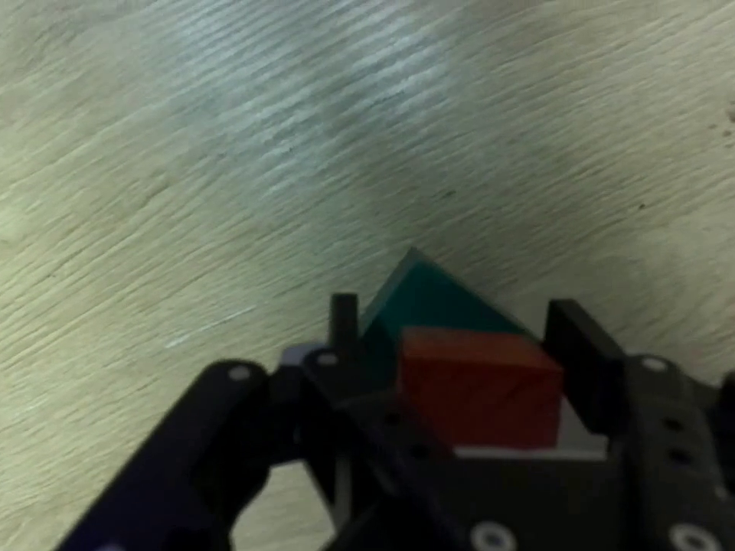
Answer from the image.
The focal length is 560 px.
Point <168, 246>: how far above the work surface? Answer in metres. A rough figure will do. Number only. 0.00
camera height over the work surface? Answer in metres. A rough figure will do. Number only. 0.22
